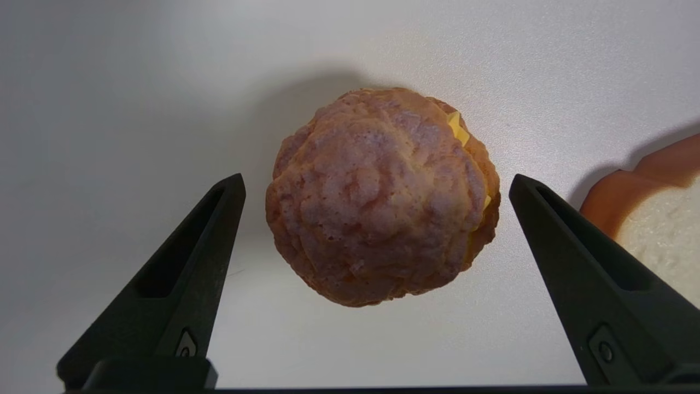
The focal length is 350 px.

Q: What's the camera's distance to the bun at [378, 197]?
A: Approximately 8.9 centimeters
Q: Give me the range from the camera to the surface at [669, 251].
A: Approximately 14.6 centimeters
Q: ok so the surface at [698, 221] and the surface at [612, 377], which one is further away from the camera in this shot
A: The surface at [698, 221]
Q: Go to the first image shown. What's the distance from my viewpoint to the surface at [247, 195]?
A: Approximately 15.6 centimeters
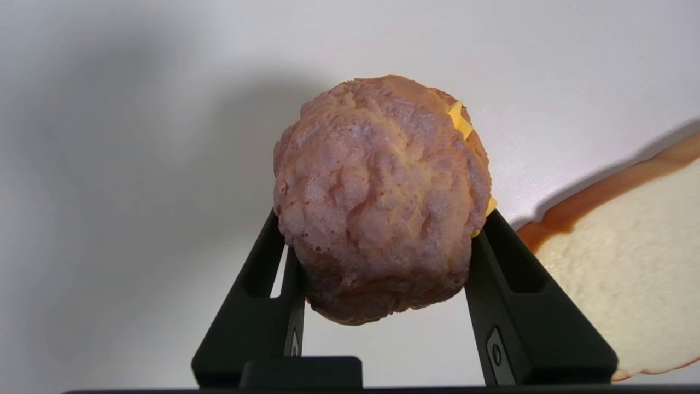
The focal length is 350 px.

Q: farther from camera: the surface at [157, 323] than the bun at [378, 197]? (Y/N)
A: Y
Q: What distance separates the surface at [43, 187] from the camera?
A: Approximately 21.6 centimeters
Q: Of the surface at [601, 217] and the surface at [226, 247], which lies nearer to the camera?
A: The surface at [601, 217]
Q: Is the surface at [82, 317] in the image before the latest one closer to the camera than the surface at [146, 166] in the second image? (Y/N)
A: Y
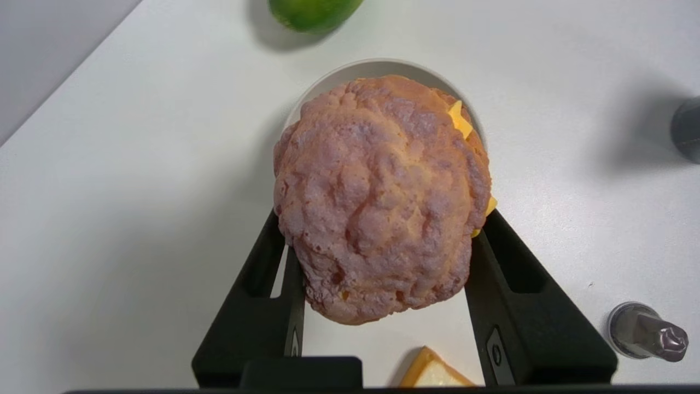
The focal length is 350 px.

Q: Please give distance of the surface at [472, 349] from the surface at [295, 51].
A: Approximately 26.6 centimeters
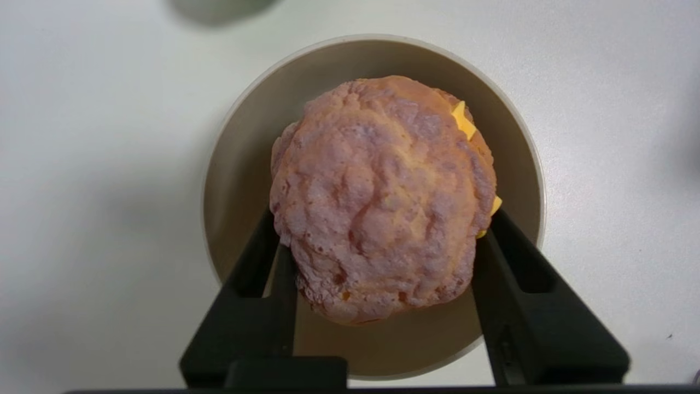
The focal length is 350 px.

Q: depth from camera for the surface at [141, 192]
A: Approximately 20.6 centimeters
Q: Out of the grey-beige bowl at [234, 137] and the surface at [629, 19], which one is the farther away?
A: The surface at [629, 19]
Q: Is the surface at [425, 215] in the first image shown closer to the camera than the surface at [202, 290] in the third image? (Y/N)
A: Y
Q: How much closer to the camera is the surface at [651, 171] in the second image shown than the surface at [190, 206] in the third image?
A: 9.3 centimeters
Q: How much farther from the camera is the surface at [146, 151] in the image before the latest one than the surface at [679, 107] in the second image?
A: 8.8 centimeters
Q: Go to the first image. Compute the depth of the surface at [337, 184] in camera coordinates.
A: Approximately 9.0 centimeters
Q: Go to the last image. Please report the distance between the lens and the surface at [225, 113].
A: Approximately 20.5 centimeters
